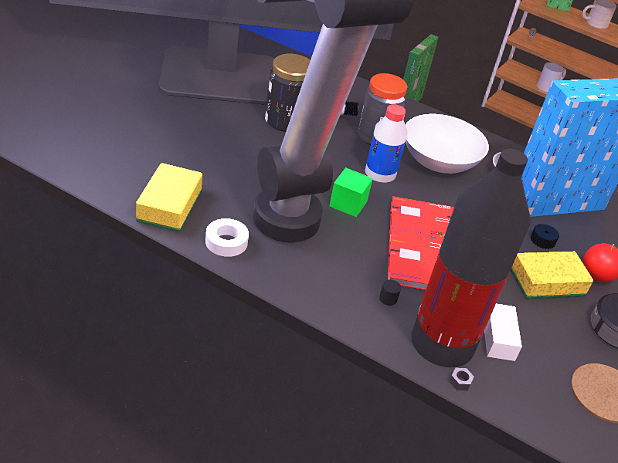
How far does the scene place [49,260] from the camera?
83.61 inches

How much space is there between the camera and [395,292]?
108.2cm

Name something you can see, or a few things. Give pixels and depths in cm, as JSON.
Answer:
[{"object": "bottle", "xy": [473, 264], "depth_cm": 90.7}, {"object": "gear", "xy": [544, 236], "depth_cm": 123.2}]

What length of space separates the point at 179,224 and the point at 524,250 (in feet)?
1.760

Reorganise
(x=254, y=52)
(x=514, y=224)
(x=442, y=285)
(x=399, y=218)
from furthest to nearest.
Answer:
(x=254, y=52) > (x=399, y=218) > (x=442, y=285) > (x=514, y=224)

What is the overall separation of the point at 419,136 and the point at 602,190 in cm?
32.3

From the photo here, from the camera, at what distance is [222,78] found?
146.8 centimetres

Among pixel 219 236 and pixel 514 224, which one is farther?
pixel 219 236

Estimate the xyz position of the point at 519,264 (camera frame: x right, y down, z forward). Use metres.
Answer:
(0.312, 0.049, 1.159)

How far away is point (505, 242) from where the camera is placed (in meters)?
0.882

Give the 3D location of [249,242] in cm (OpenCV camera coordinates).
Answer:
(-8.8, 1.7, 115.3)

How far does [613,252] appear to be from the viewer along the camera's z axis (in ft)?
3.830

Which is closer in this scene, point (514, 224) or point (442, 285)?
point (514, 224)

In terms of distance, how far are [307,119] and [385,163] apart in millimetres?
307

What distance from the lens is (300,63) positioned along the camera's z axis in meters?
1.333

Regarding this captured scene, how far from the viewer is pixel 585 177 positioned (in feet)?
4.158

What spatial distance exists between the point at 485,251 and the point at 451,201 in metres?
0.414

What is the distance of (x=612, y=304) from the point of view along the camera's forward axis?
3.643 ft
